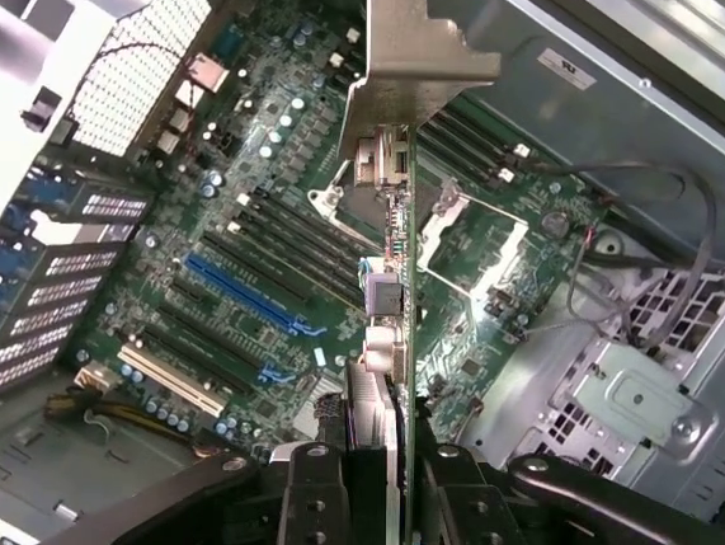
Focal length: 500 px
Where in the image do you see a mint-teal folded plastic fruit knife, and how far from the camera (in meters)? mint-teal folded plastic fruit knife not found
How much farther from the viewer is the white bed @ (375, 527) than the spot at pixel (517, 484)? white bed not found
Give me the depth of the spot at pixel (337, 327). about 0.374 m
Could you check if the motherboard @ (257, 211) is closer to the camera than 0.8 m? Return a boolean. true
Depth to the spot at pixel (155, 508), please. about 0.084 m
